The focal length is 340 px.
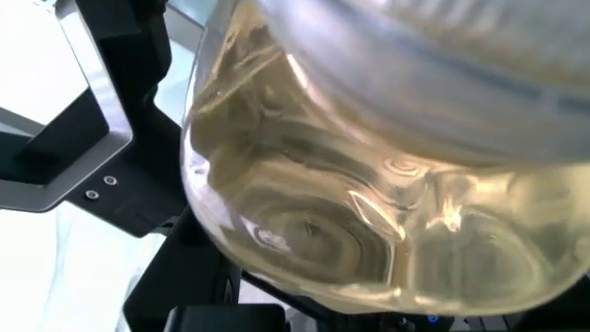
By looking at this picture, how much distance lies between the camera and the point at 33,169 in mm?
234

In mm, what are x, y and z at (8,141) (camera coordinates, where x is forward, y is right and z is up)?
(238, -195, 17)

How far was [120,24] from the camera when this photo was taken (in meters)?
0.158

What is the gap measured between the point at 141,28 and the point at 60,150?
119 mm

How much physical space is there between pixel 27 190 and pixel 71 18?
131 millimetres

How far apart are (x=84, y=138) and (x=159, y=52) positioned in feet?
0.258

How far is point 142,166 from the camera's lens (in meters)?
0.238

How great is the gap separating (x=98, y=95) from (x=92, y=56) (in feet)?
0.089

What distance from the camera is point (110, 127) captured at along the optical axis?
0.213 m

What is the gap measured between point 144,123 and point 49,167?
0.074m

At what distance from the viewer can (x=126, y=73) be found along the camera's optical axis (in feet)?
0.632

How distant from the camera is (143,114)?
22.0cm

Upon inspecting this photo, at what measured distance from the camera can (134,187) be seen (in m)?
0.247

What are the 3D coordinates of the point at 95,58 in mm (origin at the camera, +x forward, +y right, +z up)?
(175, -101, 55)

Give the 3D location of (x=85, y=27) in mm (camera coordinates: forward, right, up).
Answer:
(165, -101, 67)

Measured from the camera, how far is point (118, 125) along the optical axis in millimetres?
210

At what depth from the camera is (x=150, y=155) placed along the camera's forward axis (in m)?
0.238
